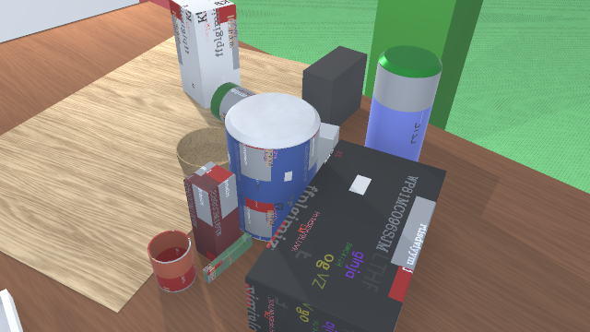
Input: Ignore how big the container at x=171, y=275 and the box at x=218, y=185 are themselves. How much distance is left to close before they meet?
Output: About 1 centimeter.
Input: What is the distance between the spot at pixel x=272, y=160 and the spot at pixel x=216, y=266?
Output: About 10 centimeters.
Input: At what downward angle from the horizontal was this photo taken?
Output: About 40°.
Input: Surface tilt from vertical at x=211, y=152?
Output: About 90°.
